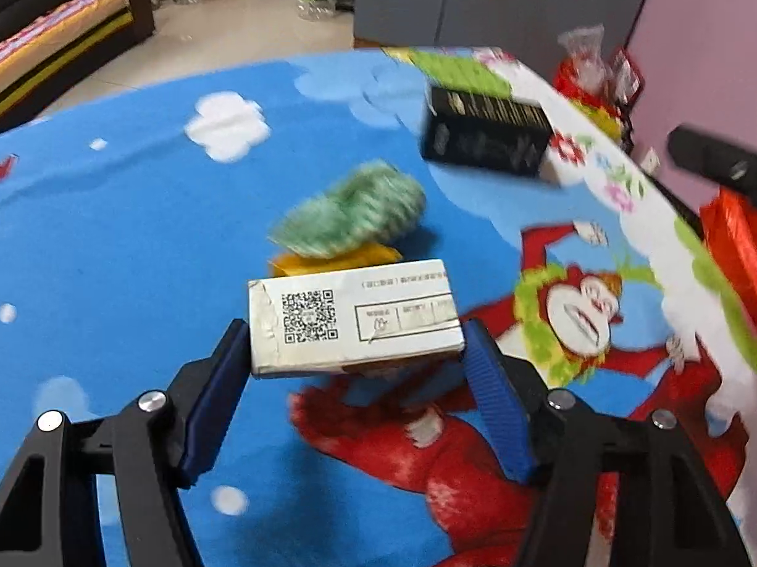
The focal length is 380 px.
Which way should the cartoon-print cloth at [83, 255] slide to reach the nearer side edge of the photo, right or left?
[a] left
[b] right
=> [a] left
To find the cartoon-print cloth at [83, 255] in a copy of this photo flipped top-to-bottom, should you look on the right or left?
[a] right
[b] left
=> [b] left
